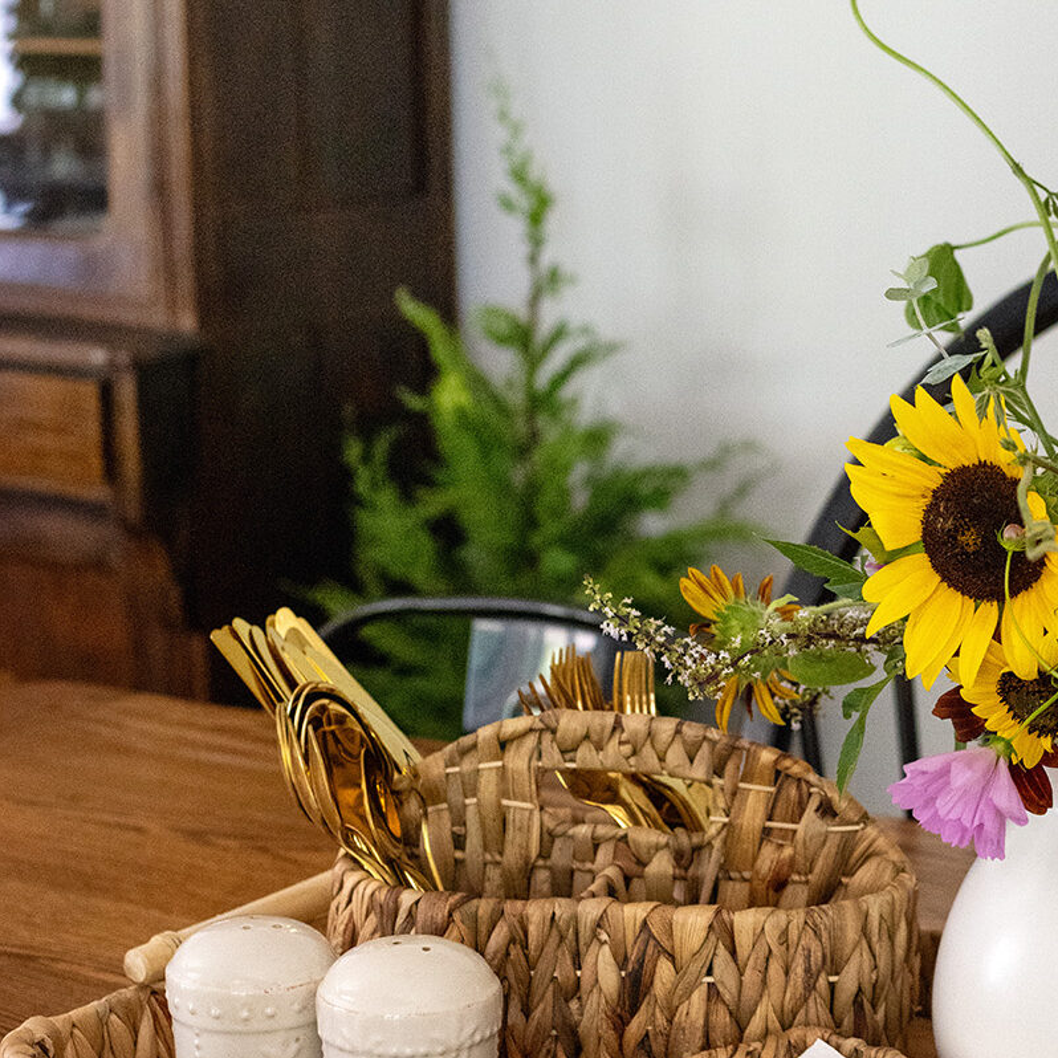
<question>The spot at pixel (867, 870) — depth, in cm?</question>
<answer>Roughly 111.8 centimetres</answer>
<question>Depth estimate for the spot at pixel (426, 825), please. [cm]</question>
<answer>Roughly 113.9 centimetres</answer>
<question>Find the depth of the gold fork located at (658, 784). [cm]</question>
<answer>Roughly 118.0 centimetres</answer>
